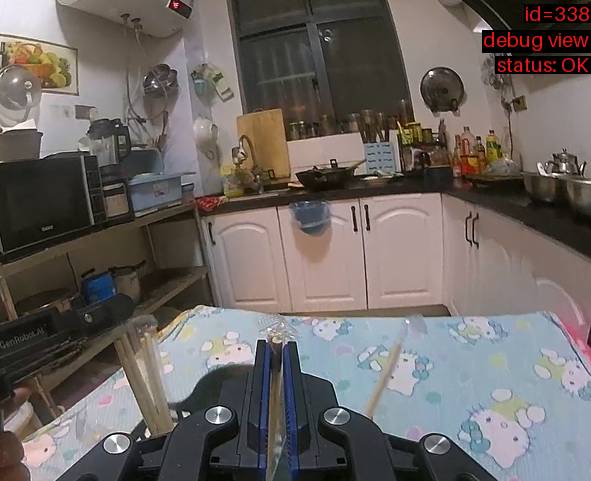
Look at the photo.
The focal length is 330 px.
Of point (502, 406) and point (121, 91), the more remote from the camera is point (121, 91).
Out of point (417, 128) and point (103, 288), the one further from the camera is point (417, 128).
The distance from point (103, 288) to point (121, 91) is 124.3 cm.
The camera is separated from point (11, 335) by 9.8 cm.
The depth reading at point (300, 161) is 209.9 cm.
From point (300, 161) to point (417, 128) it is 79.3 cm.
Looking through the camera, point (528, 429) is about 24.6 cm away.
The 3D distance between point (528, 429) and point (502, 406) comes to 5.2 cm.
